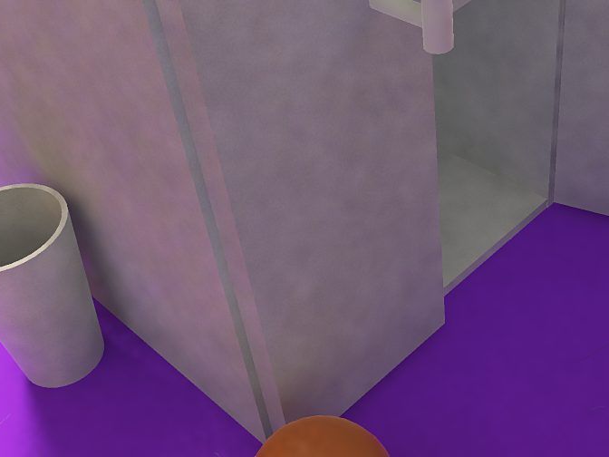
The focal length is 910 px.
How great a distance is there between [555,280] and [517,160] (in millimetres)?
82

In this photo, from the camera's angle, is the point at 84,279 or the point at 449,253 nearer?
the point at 84,279

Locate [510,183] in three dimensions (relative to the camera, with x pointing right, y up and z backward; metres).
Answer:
(0.128, 0.028, -0.564)

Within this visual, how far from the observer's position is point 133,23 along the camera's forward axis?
30.2 cm

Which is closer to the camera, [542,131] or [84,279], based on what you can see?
[84,279]

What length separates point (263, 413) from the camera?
436mm

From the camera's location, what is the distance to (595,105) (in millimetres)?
492

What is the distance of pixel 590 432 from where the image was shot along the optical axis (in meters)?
0.435

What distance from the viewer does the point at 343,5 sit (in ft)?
1.087

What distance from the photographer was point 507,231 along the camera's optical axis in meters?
0.533

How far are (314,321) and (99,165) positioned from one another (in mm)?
119

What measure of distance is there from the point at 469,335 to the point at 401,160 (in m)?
0.134

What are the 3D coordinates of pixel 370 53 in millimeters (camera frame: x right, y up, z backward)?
(25, 68, -353)

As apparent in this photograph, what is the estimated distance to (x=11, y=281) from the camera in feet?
1.426

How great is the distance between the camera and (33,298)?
1.469 feet

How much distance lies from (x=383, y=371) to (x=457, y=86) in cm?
18.8
